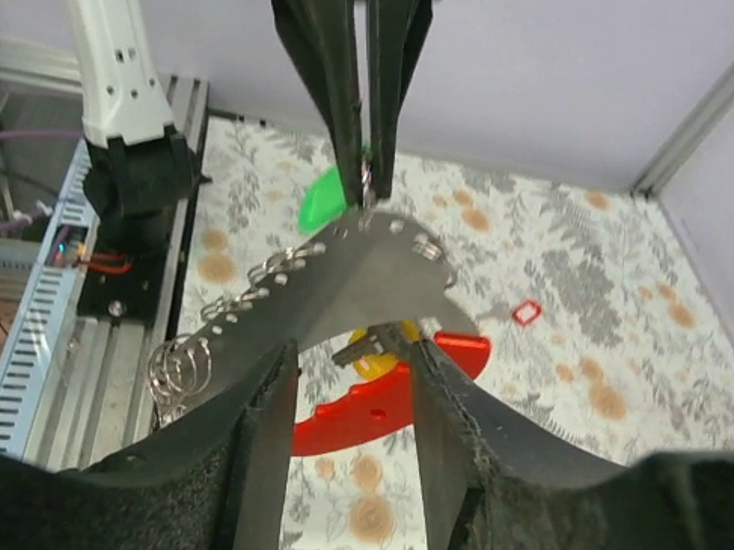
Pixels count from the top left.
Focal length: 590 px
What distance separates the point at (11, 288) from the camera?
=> about 549mm
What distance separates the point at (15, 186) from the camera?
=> about 617mm
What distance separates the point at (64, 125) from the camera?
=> about 709mm
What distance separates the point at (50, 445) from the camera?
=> about 459mm
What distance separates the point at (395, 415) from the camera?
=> about 233mm
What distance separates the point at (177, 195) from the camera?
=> about 526mm
